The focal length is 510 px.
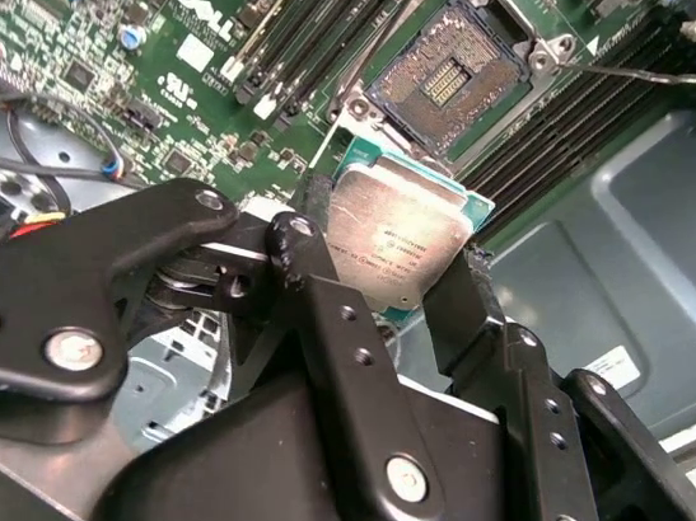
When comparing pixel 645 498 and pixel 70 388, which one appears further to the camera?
pixel 645 498

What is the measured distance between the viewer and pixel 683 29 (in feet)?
0.68

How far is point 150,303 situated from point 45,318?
3.6 centimetres

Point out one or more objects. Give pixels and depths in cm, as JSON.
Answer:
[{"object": "cpu", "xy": [395, 247], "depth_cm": 14.8}, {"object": "thin locking lever", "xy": [643, 75], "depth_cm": 18.3}]

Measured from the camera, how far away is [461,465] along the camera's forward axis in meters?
0.08

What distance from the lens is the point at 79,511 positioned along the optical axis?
55 mm

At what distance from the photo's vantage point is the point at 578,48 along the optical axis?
22.7 cm

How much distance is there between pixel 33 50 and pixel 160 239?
20.4 cm

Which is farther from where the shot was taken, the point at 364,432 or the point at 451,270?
the point at 451,270

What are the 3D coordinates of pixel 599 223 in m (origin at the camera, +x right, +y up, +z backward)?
(0.121, 0.018, -0.239)

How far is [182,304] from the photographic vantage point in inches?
4.02

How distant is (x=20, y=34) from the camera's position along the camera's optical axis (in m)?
0.23

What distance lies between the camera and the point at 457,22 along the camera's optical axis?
0.22 meters

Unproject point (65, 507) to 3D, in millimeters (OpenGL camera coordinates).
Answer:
(-31, -27, -55)

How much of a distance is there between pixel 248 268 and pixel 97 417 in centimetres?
5.0

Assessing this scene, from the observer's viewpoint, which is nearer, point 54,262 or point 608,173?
point 54,262

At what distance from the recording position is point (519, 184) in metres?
0.26

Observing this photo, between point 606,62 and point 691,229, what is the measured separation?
0.09 meters
